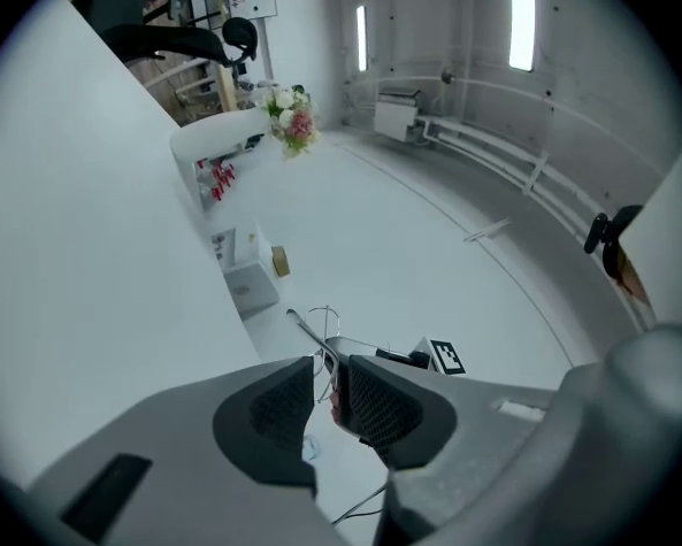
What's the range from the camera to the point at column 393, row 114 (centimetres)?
About 211.5 cm
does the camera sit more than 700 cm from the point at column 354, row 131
No
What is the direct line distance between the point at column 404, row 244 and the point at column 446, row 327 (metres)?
About 0.564 m
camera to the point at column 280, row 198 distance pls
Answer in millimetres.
About 1487 mm
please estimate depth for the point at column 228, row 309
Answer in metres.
About 0.400 m
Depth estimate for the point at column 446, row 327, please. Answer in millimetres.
About 739 mm
